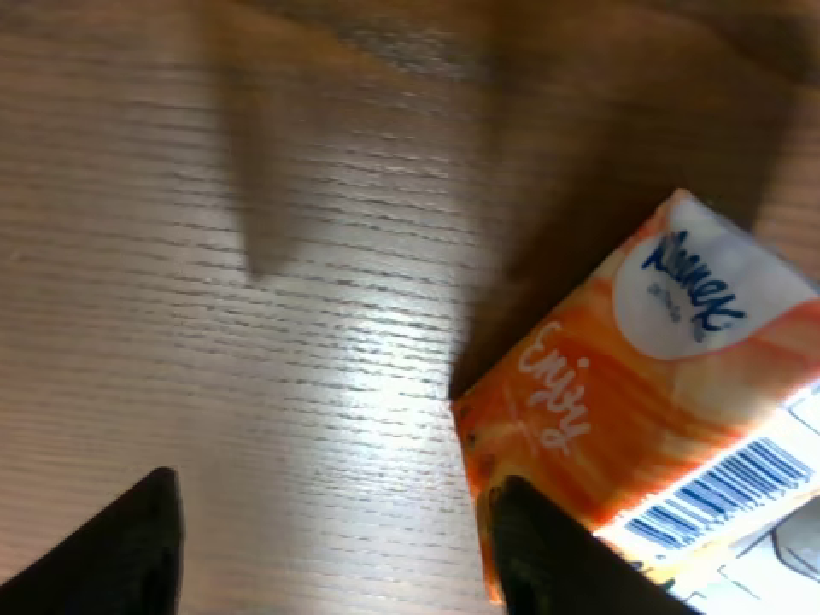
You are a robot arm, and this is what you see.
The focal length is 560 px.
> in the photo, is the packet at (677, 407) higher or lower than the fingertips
higher
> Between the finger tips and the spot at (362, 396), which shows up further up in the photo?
the spot at (362, 396)
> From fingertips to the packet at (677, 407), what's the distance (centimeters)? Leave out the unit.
5.7
